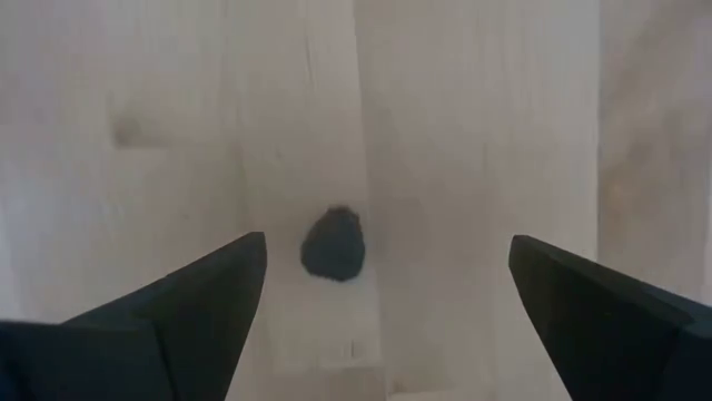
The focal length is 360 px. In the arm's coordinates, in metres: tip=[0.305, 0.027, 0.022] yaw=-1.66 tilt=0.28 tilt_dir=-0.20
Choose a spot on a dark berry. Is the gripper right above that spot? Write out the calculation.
Dark berry: at (334, 246)
Going straight down, the gripper lands at: (381, 240)
Offset right in the image ≈ -0.019 m
Offset up in the image ≈ -0.003 m
Image right, in the arm's axes = (cos(yaw), sin(yaw)) = (cos(-1.66), sin(-1.66)) = (-0.089, -0.996)
Image up, in the arm's axes = (-sin(yaw), cos(yaw)) = (0.996, -0.089)
Move = offset right × image right + offset up × image up = -0.019 × (-0.089, -0.996) + (-0.003) × (0.996, -0.089) = (-0.001, 0.019) m
Goal = tip + move = (0.305, 0.027) + (-0.001, 0.019) = (0.304, 0.046) m
Length of the move = √((-0.001)² + 0.019²) = 0.019 m
Lined up (within 0.02 m)? 0.019 < 0.02, so yes
